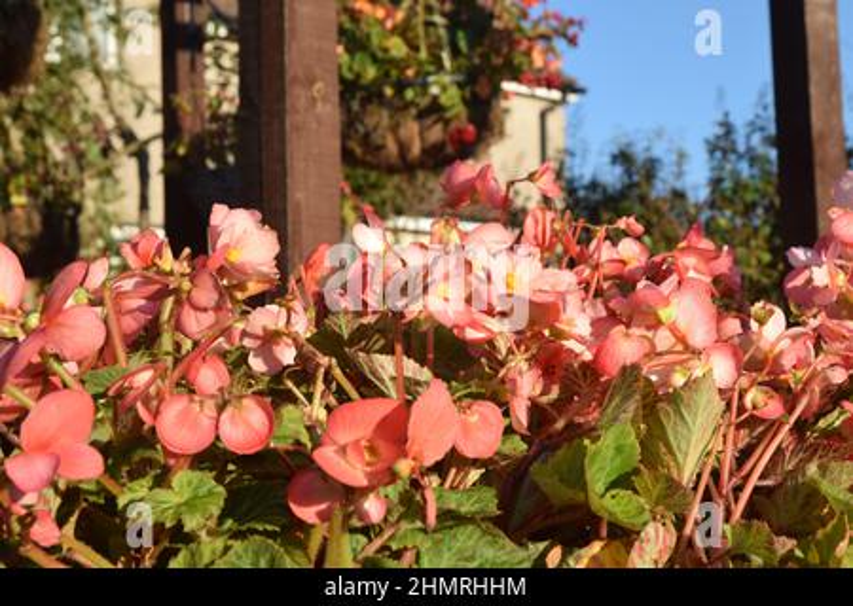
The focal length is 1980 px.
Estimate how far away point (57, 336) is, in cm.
105.4
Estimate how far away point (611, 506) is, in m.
1.04
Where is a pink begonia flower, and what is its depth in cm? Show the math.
Pixel: (364, 442)
Endpoints: (330, 476), (399, 404)
Apparent size = √((399 - 330)² + (476 - 404)²) = 100 px
Real size ≈ 4.9 cm
Depth = focal length · real size / apparent size = 1980 · 4.9 / 100 = 97.0 cm
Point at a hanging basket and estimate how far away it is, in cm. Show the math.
Pixel: (416, 135)
Endpoints: (344, 141), (503, 129)
Apparent size = √((503 - 344)² + (141 - 129)²) = 159 px
Real size ≈ 35.0 cm
Depth = focal length · real size / apparent size = 1980 · 35.0 / 159 = 435.8 cm
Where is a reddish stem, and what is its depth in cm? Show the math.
Pixel: (114, 328)
Endpoints: (105, 286), (122, 366)
Apparent size = √((122 - 105)² + (366 - 286)²) = 82 px
Real size ≈ 4.7 cm
Depth = focal length · real size / apparent size = 1980 · 4.7 / 82 = 113.5 cm
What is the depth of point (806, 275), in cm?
136.3
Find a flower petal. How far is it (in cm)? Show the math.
Pixel: (433, 425)
Endpoints: (425, 466), (440, 381)
Apparent size = √((440 - 425)² + (466 - 381)²) = 86 px
Real size ≈ 4.3 cm
Depth = focal length · real size / apparent size = 1980 · 4.3 / 86 = 99.0 cm
